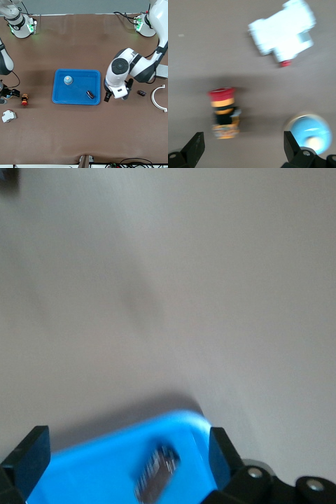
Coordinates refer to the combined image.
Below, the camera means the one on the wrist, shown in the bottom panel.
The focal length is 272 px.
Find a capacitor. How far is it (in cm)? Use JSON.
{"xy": [157, 479], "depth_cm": 28.9}
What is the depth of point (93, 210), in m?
0.279
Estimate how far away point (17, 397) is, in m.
0.307
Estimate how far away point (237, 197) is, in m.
0.276
